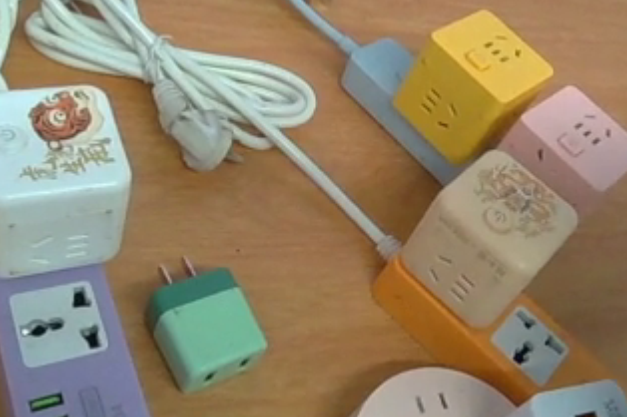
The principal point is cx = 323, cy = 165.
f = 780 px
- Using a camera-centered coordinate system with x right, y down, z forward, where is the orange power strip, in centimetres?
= 10.3, 8.7, 39.7
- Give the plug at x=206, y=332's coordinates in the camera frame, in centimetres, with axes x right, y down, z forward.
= -5.2, 7.4, 34.6
